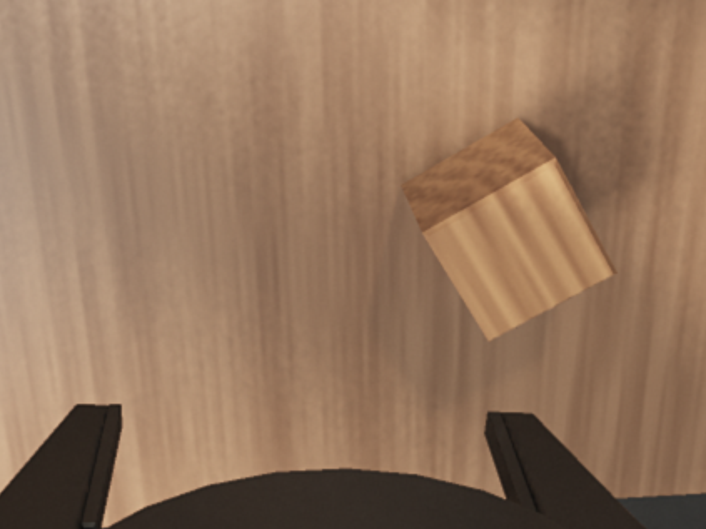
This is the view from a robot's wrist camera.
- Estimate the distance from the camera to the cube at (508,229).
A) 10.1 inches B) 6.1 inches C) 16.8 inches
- A) 10.1 inches
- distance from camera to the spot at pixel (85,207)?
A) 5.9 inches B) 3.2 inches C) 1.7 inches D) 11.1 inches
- D) 11.1 inches
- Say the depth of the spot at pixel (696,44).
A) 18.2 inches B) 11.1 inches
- B) 11.1 inches
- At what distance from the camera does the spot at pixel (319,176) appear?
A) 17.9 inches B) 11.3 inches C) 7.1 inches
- B) 11.3 inches
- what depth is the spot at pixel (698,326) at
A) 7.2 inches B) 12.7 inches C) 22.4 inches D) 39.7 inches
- B) 12.7 inches
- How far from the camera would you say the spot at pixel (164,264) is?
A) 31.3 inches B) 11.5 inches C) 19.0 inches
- B) 11.5 inches
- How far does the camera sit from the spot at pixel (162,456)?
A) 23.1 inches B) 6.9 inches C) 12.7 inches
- C) 12.7 inches
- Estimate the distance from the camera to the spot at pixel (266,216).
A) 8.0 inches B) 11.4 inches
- B) 11.4 inches
